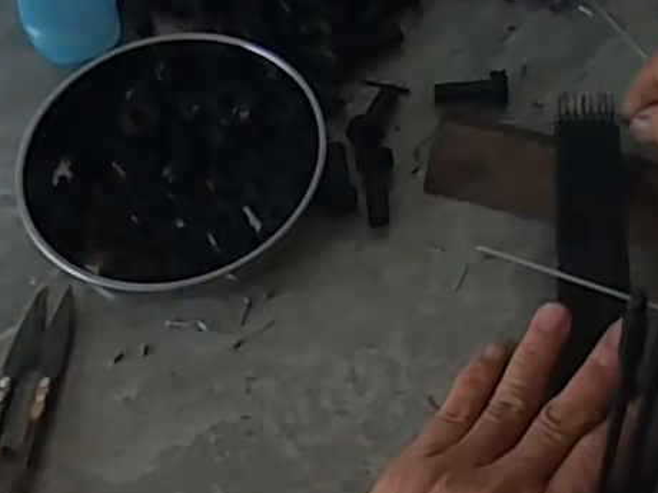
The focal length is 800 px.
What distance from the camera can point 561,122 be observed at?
36.4cm

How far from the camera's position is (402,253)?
14.98 inches

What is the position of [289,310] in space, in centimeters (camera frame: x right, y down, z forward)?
(-1.7, 2.9, 37.1)

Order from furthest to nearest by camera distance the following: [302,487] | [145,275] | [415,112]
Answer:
[415,112] → [145,275] → [302,487]

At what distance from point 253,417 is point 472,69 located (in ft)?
0.71

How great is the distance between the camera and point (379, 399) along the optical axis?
1.136ft

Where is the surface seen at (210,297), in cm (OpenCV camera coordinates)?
(-5.3, 2.3, 37.7)

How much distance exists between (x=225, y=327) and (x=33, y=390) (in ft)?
0.28

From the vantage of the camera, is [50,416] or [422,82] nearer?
[50,416]

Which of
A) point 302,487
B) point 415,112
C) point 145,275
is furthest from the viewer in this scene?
point 415,112

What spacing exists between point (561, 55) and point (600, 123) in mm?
82

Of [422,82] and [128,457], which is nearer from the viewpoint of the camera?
[128,457]

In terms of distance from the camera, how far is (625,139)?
35.6 centimetres

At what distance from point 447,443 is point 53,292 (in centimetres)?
19.8

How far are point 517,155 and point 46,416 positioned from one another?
0.24 m

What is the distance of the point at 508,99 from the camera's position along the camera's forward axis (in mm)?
416

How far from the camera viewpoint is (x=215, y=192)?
0.40 meters

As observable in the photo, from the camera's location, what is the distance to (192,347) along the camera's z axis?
0.37m

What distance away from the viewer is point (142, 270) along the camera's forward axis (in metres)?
0.37

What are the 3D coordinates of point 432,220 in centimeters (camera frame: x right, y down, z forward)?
(5.1, -1.3, 38.7)

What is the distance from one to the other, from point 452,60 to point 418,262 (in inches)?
4.93

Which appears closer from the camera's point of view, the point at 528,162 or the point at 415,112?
the point at 528,162

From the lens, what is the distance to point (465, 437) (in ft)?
1.01
